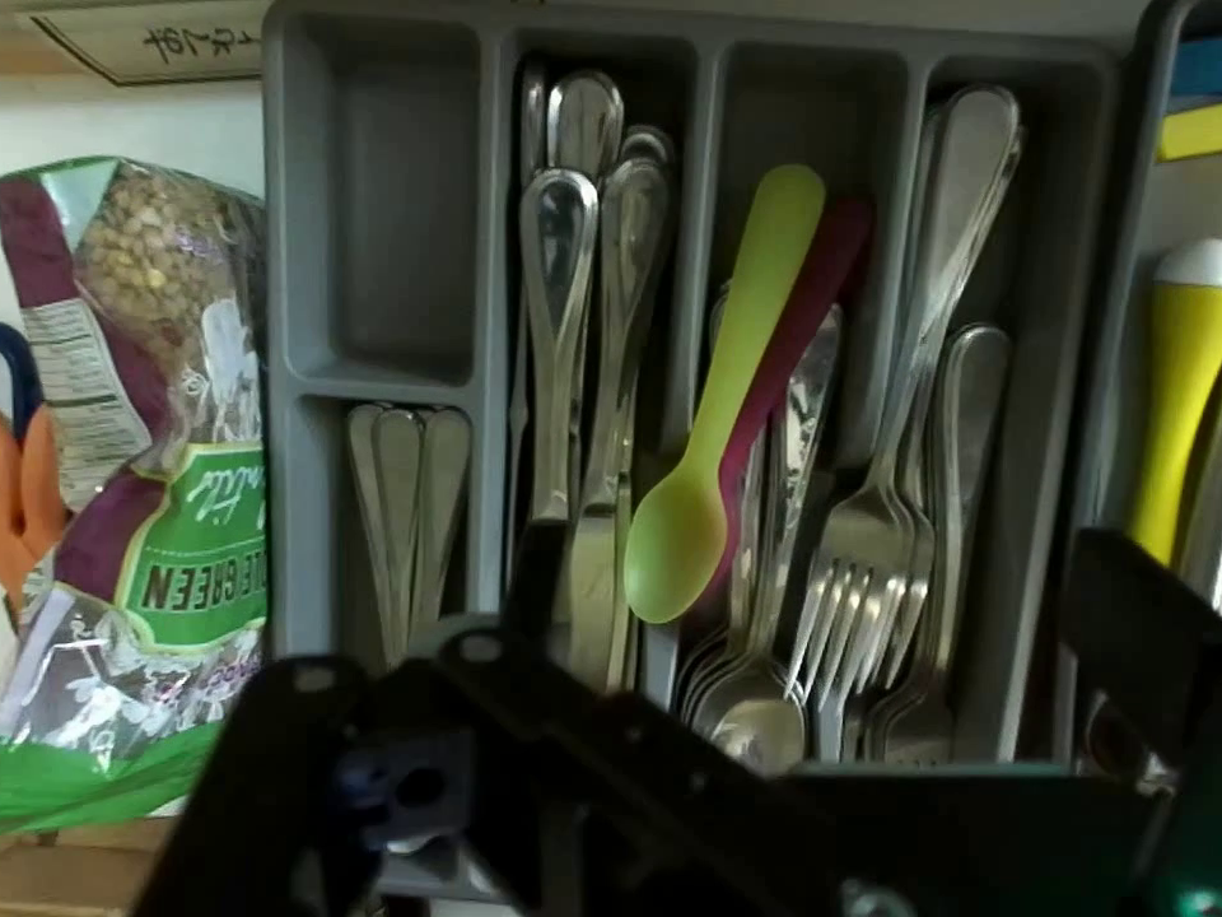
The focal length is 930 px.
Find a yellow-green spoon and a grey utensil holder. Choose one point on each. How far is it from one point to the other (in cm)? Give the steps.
Yellow-green spoon: pixel (680, 520), depth ~ 31.9 cm
Grey utensil holder: pixel (392, 74), depth ~ 30.6 cm
Offset in the image plane ~ 17.5 cm
Depth offset = 31.9 - 30.6 = 1.3 cm
Total distance = sqrt(offset in the image plane**2 + depth offset**2) = sqrt(17.5**2 + 1.3**2) = 17.5 cm
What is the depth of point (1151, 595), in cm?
13.4
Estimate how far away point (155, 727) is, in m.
0.281
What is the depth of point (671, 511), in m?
0.320
